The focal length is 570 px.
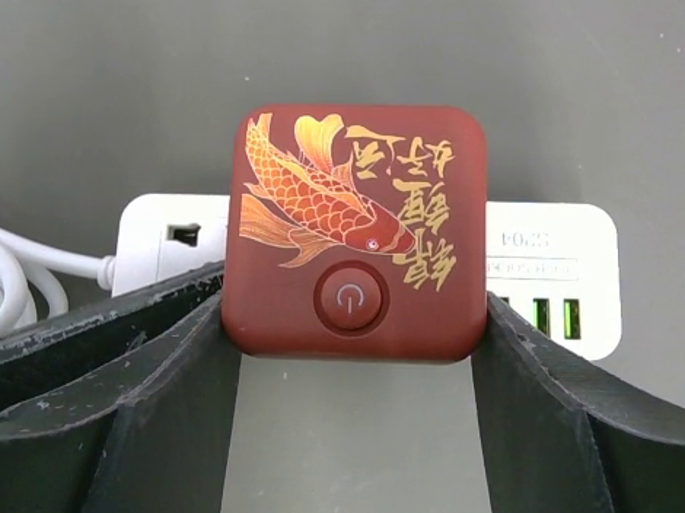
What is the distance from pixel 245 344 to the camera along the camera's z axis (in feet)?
0.411

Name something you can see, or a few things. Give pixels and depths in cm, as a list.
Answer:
- white power strip (556, 261): 17.5 cm

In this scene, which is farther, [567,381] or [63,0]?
[63,0]

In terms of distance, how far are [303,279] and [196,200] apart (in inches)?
3.03

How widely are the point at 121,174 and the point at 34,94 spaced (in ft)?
0.144

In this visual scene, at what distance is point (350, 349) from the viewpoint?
0.398 ft

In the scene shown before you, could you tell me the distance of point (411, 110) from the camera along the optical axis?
0.120 m

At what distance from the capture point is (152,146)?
216 mm

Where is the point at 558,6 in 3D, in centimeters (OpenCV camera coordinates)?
(8.4, -9.7, 21.2)

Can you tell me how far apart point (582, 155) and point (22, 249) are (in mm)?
206

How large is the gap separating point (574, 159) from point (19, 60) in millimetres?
214

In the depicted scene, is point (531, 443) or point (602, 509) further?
point (531, 443)

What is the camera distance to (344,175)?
0.392 ft

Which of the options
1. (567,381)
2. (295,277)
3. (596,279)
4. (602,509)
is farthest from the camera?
(596,279)

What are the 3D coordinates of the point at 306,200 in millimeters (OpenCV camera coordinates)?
(-7, -12, 120)

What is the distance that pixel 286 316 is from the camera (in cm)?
12.2

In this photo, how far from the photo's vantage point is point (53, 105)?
21.5 cm

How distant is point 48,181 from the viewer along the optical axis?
217 millimetres
